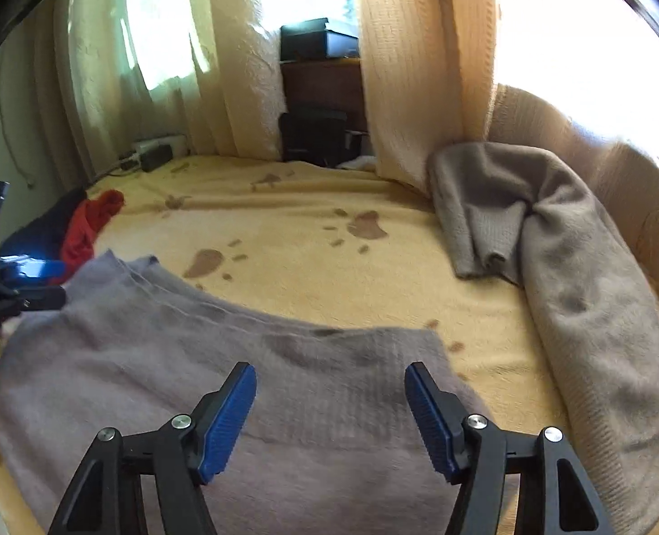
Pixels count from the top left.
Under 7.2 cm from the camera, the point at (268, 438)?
no
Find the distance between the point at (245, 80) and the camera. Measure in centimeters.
29.0 cm
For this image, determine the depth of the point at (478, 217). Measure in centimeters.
23.8 cm
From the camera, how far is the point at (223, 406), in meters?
0.076 m
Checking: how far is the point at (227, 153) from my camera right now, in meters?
0.436 m
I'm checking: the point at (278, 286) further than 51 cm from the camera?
no
